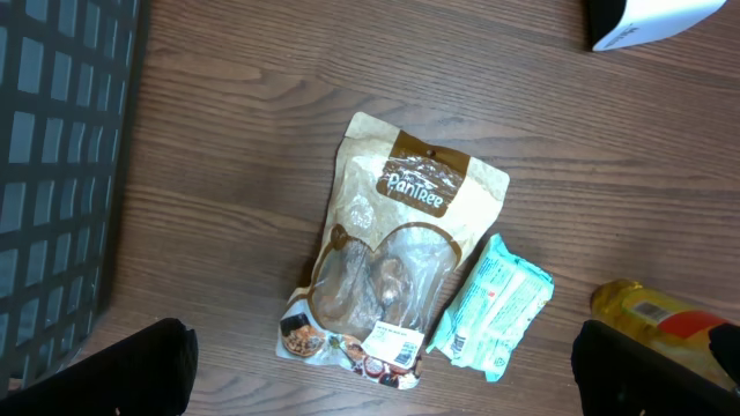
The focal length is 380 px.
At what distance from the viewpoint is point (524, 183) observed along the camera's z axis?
36.0 centimetres

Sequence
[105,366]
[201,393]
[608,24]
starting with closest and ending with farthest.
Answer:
[105,366], [608,24], [201,393]

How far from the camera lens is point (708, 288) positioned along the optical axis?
38.5 cm

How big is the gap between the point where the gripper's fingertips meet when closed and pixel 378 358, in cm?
25.8

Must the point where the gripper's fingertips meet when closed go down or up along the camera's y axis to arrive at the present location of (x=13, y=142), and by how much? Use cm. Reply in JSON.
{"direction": "up", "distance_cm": 6.7}

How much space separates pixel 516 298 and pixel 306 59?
285mm

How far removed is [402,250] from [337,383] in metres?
0.149

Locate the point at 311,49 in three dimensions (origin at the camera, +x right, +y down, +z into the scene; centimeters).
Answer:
(-5.4, -14.3, 33.4)

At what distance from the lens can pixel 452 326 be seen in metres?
0.346

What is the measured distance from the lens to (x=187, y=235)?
1.118 feet

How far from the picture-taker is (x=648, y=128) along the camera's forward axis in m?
0.364

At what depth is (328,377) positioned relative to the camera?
0.364 metres

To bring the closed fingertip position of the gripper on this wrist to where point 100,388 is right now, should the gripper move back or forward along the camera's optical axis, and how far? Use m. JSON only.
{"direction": "back", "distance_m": 0.030}

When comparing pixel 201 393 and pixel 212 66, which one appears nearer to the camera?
pixel 212 66

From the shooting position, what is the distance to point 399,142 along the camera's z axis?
33.4 cm

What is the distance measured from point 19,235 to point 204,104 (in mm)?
174

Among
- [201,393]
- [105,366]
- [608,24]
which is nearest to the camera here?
[105,366]

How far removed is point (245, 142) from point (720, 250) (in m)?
0.485

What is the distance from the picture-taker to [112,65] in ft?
0.850

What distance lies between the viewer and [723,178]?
37.4cm

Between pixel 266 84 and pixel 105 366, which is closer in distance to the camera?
pixel 105 366

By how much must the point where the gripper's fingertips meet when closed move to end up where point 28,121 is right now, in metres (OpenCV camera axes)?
(-0.176, -0.079, 0.096)

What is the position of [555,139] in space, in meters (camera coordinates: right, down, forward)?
(0.175, -0.067, 0.358)

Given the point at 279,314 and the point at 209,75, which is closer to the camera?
the point at 209,75

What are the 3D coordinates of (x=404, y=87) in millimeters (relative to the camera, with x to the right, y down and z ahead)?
(29, -112, 343)

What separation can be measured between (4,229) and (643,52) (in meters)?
0.504

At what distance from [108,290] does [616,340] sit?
38.3cm
